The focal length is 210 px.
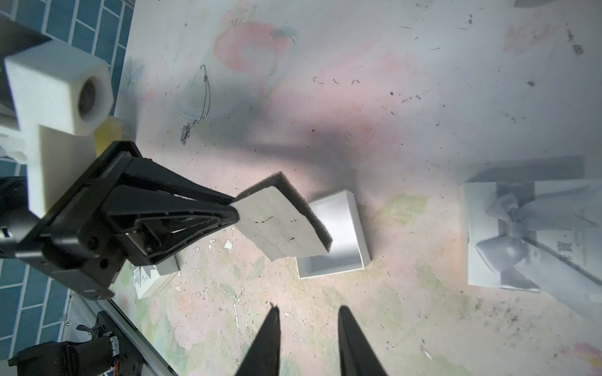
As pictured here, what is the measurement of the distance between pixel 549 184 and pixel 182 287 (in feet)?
1.523

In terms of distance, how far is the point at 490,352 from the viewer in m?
0.171

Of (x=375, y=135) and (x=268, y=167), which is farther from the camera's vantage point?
(x=268, y=167)

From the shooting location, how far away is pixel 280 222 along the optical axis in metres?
0.160

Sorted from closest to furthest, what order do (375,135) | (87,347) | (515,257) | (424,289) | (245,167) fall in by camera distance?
(515,257) → (424,289) → (375,135) → (245,167) → (87,347)

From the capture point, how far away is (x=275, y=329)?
0.082 metres

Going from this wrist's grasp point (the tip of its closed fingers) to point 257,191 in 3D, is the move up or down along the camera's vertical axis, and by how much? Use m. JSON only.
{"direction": "up", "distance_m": 0.053}

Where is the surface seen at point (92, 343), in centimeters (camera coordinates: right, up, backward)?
(-40.9, -26.7, -40.8)

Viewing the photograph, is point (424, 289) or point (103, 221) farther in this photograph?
point (424, 289)

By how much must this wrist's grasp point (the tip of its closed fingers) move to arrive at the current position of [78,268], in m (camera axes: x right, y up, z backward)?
(-0.127, 0.012, -0.024)

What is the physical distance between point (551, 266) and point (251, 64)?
0.390 m

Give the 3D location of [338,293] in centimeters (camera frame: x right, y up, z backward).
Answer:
(3.8, -10.2, -23.4)

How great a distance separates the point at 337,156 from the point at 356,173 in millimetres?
29

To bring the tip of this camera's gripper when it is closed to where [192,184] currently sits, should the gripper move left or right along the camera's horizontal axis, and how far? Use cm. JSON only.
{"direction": "left", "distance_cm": 8.1}

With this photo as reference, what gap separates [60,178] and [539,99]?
1.119 feet

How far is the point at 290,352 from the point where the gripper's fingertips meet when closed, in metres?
0.206

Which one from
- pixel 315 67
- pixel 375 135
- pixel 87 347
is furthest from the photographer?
pixel 87 347

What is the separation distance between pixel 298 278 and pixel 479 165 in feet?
0.699

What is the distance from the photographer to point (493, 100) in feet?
0.609

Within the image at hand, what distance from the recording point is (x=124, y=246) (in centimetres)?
14.3

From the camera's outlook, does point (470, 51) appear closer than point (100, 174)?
No

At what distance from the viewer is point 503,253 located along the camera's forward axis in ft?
0.506

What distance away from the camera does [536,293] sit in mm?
149

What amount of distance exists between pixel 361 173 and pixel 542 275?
0.153 metres

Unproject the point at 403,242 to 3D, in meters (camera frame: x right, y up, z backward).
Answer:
(0.098, -0.043, -0.208)

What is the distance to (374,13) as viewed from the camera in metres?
0.245

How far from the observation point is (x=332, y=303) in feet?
0.775
